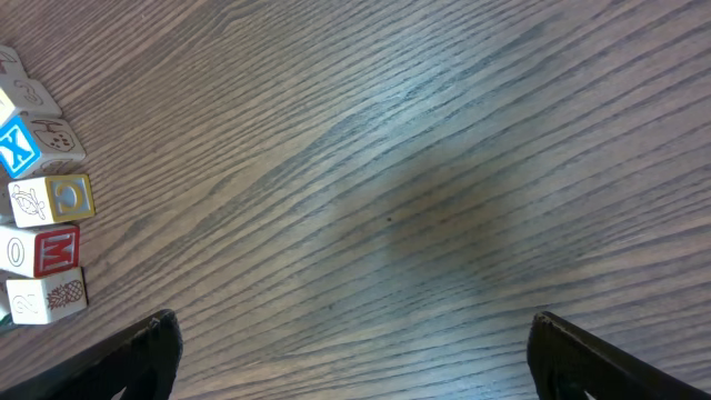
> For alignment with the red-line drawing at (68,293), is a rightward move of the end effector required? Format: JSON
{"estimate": false}
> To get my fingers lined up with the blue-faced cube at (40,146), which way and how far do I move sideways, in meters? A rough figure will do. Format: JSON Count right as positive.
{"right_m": -0.19}
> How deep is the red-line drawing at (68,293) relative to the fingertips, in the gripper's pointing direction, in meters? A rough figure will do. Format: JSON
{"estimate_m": 0.12}
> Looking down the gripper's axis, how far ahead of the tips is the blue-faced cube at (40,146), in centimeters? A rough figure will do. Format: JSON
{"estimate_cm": 14}
